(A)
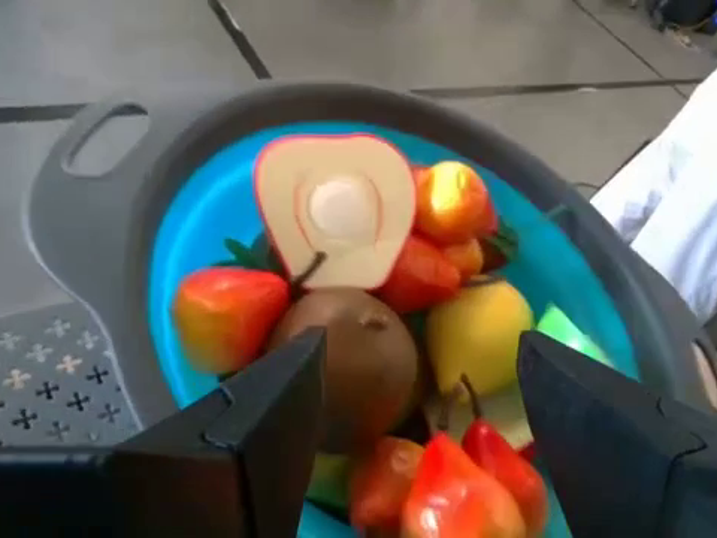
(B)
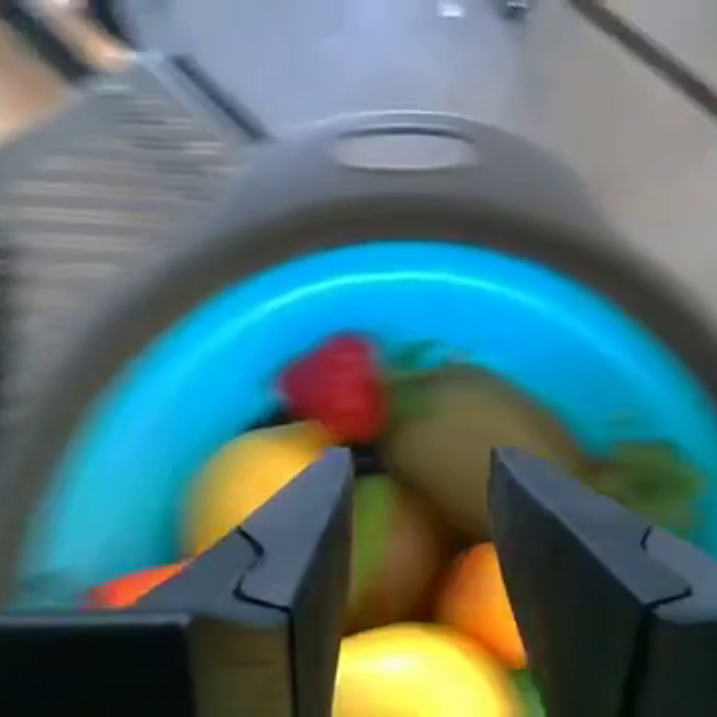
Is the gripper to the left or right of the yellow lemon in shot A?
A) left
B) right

A) left

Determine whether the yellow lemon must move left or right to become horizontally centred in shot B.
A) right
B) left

A) right

